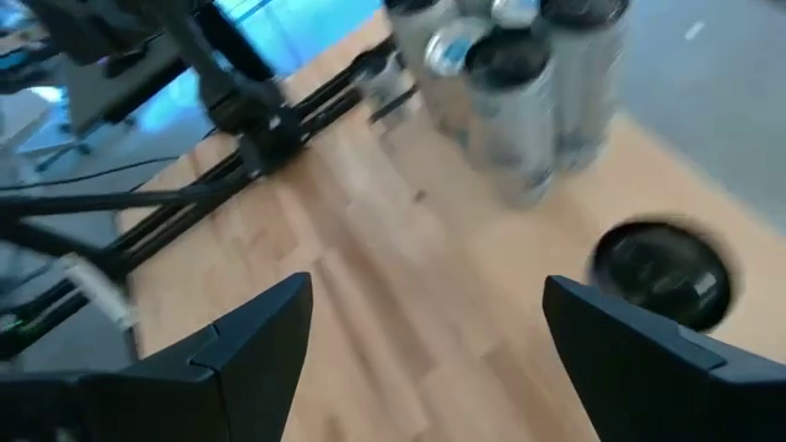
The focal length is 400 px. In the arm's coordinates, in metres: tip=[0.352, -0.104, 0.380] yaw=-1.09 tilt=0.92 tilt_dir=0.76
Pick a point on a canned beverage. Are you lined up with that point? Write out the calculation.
Canned beverage: pixel (582, 22)
Where the gripper would land if lowered vertically: (532, 406)
Offset right in the picture ≈ 0.077 m
Offset up in the picture ≈ 0.185 m
Picture right, in the arm's axes = (cos(yaw), sin(yaw)) = (cos(-1.09), sin(-1.09)) = (0.462, -0.887)
Picture up, in the arm's axes = (-sin(yaw), cos(yaw)) = (0.887, 0.462)
Move = offset right × picture right + offset up × picture up = 0.077 × (0.462, -0.887) + 0.185 × (0.887, 0.462) = (0.200, 0.017) m
New position = tip + move = (0.352, -0.104) + (0.200, 0.017) = (0.552, -0.087) m
Distance to move = √(0.200² + 0.017²) = 0.201 m
Lined up (within 0.02 m)? 0.201 ≥ 0.02, so no
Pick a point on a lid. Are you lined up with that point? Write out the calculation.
Lid: pixel (509, 55)
Where the gripper would land if lowered vertically: (532, 406)
Offset right in the picture ≈ 0.032 m (measured parallel to the ground, though from here the point appears left of the landing spot)
Offset up in the picture ≈ 0.175 m
Picture right, in the arm's axes = (cos(yaw), sin(yaw)) = (cos(-1.09), sin(-1.09)) = (0.462, -0.887)
Picture up, in the arm's axes = (-sin(yaw), cos(yaw)) = (0.887, 0.462)
Move = offset right × picture right + offset up × picture up = 0.032 × (0.462, -0.887) + 0.175 × (0.887, 0.462) = (0.170, 0.052) m
New position = tip + move = (0.352, -0.104) + (0.170, 0.052) = (0.522, -0.052) m
Distance to move = √(0.170² + 0.052²) = 0.178 m
Lined up (within 0.02 m)? 0.178 ≥ 0.02, so no
